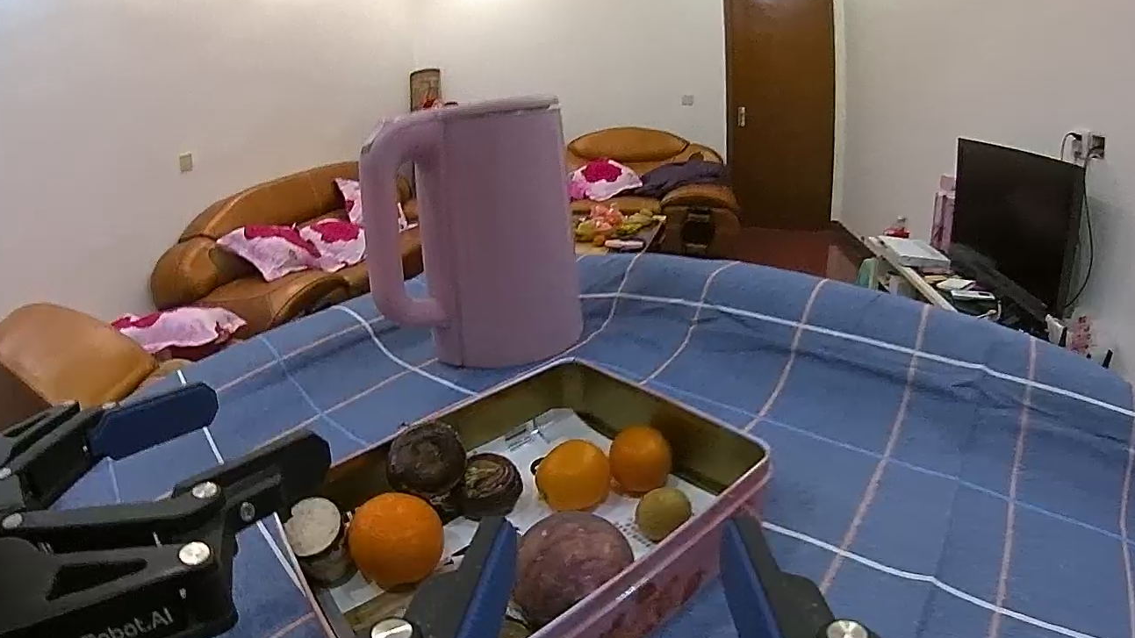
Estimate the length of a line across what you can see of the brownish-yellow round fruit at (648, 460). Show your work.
Physical size: about 3.2 cm
Endpoints: (609, 460), (671, 460)
Size in pixels = 671 - 609 = 62 px
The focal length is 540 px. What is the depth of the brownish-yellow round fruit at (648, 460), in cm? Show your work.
Distance from the camera = focal length * physical size / size in pixels = 540 * 3.2 / 62 = 27.9 cm
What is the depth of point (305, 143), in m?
2.790
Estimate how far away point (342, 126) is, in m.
3.136
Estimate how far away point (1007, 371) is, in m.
0.298
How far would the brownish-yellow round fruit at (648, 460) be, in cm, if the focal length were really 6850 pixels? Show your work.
Distance from the camera = focal length * physical size / size in pixels = 6850 * 3.2 / 62 = 353.5 cm
